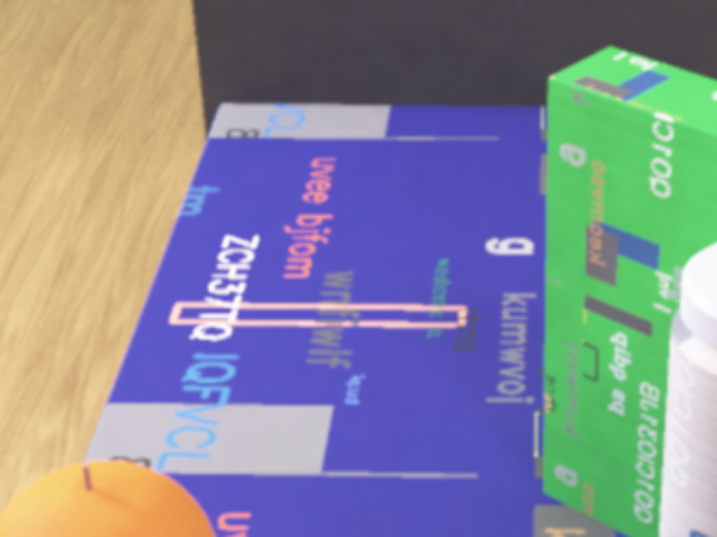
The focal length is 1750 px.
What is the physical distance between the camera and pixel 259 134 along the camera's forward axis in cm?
99.7

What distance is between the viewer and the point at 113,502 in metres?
0.590

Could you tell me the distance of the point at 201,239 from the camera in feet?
2.933

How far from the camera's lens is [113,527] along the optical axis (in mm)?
583

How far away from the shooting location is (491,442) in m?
0.732
